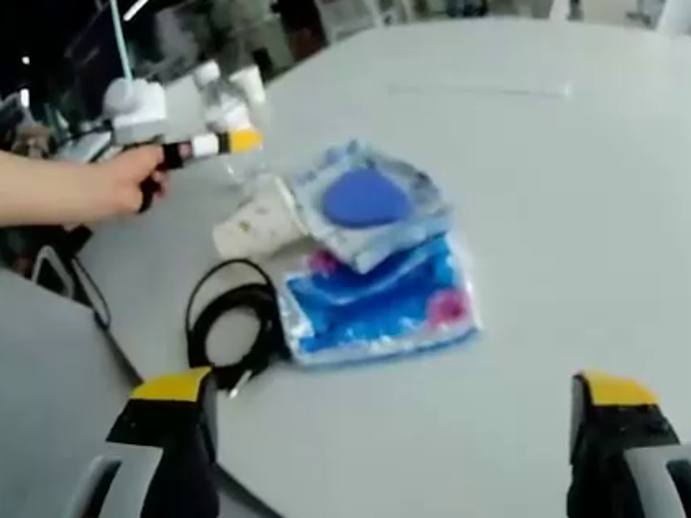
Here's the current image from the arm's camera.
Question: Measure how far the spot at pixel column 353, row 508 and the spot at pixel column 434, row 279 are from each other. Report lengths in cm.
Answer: 16.8

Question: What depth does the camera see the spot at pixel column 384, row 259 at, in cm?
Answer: 26.4

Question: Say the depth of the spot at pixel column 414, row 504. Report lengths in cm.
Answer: 16.3

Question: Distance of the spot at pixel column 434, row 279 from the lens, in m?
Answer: 0.244

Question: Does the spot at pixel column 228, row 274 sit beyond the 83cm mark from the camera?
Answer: Nope.

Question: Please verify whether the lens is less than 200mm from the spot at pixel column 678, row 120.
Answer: Nope.

